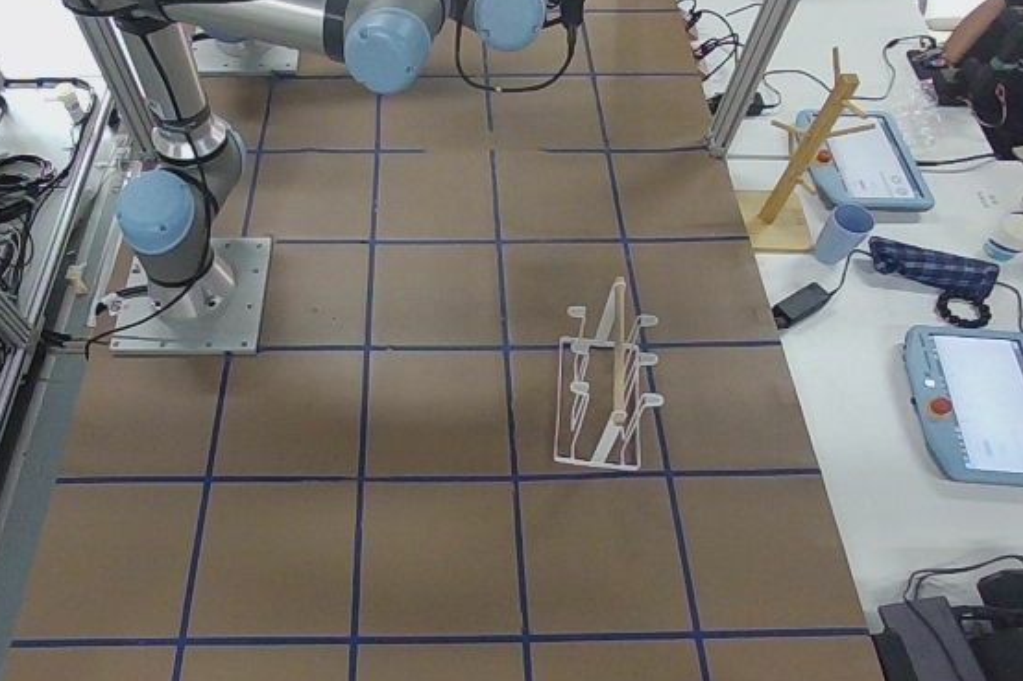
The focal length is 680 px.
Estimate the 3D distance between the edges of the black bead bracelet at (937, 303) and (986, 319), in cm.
9.0
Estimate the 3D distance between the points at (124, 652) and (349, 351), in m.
0.56
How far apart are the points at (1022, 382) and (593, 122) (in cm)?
92.0
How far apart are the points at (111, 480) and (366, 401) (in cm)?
41.4
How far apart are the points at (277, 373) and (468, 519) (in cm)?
40.6
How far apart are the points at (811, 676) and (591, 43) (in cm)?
136.6
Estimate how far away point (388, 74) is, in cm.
66.9
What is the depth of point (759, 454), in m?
1.07
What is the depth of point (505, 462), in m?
1.07
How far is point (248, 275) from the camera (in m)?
1.24
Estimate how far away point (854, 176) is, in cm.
144.0
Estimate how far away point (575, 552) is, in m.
1.00
